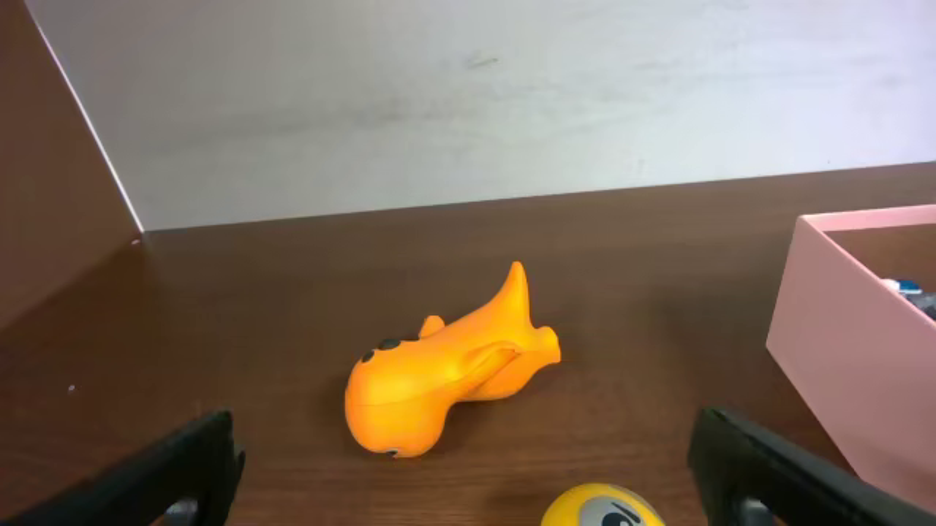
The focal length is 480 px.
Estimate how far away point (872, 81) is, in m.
0.522
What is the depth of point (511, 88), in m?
0.548
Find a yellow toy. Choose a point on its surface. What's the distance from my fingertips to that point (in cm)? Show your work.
Where the fingertips would meet: at (465, 432), depth ≈ 9.5 cm
Yellow toy: at (473, 360), depth ≈ 28.2 cm
Forward = object depth - fingertip depth = 28.2 - 9.5 = 18.7 cm
Right of the fingertips ≈ 0.3 cm
Down from the fingertips ≈ 2.3 cm
Straight-line distance = √(forward² + right² + down²) = √(18.7² + 0.3² + 2.3²) = 18.8 cm
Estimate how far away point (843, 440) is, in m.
0.258
